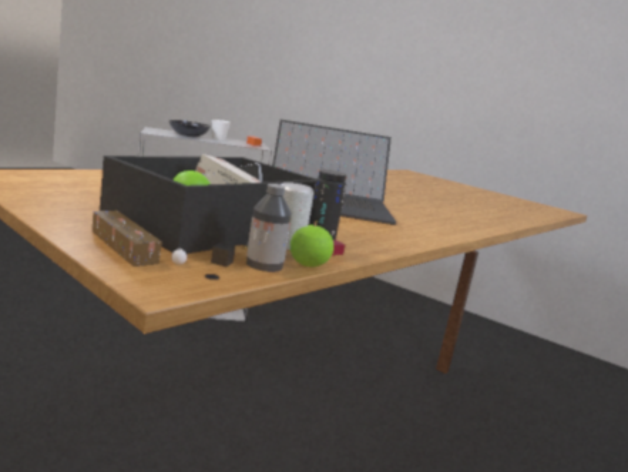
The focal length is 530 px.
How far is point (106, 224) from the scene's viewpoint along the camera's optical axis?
87.7 centimetres

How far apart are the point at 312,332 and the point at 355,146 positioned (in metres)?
1.264

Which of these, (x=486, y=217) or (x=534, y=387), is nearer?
(x=486, y=217)

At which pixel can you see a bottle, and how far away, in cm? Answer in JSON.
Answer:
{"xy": [269, 231], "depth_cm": 87.3}

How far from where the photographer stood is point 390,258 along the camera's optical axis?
1100 millimetres

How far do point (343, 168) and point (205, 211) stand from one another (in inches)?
31.07

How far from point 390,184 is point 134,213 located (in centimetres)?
130.2

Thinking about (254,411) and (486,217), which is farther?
(254,411)

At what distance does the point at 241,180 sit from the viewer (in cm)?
105.1

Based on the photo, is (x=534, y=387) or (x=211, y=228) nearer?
(x=211, y=228)

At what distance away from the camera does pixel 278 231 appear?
2.876 feet

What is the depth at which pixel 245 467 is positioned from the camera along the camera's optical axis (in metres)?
1.664

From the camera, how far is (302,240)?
0.922 metres

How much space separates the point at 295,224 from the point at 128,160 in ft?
1.188

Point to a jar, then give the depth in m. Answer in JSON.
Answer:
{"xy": [328, 201], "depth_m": 1.078}

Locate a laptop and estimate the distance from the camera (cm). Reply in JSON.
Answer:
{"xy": [342, 156], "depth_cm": 163.7}

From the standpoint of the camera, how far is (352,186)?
5.317 ft

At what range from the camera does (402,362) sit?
8.286ft

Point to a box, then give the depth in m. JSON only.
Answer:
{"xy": [127, 238], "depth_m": 0.816}

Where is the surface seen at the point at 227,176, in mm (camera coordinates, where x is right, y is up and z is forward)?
(-178, 123, 1072)

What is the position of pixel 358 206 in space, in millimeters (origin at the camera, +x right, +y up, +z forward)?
(124, 85, 1502)
